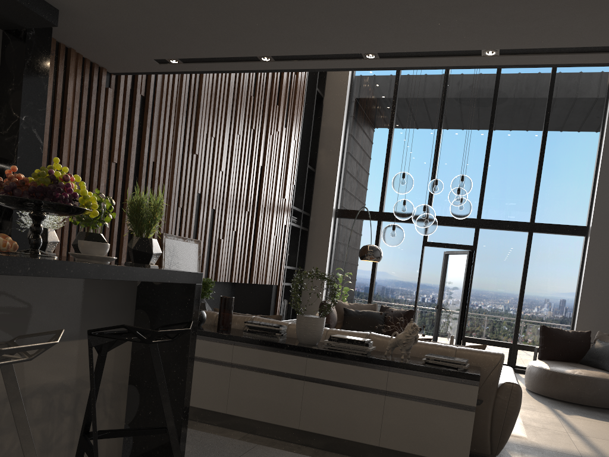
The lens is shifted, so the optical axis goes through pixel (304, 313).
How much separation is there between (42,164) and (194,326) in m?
2.30

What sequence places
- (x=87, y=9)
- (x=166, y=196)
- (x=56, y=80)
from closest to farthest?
(x=87, y=9), (x=56, y=80), (x=166, y=196)

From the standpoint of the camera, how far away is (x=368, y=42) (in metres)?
3.18

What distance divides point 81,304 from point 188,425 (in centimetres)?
201

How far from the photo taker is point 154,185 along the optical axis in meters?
4.93

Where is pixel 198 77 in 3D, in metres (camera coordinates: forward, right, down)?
(5.40, -1.10, -2.45)

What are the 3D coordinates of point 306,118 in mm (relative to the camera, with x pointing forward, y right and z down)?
(9232, 37, -3460)

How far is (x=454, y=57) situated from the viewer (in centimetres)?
325

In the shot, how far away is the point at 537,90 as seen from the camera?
8.70m

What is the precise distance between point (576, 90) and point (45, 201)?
30.2ft

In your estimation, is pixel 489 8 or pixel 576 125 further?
pixel 576 125

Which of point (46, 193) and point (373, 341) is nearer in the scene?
point (46, 193)

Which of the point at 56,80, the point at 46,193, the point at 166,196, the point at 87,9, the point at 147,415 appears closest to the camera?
the point at 46,193

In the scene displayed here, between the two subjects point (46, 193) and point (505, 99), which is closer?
point (46, 193)

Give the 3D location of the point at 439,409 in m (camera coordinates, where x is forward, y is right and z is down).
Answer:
(3.36, 0.87, 0.62)

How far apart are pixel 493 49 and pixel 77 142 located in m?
3.02

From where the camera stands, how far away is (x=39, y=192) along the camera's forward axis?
1836 millimetres

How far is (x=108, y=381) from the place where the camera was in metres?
2.23

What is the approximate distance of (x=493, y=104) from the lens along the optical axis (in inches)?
348

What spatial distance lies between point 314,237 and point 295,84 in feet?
9.14

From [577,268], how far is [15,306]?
8.79 m

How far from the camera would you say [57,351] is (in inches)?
76.1

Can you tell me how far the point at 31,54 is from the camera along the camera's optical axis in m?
3.37
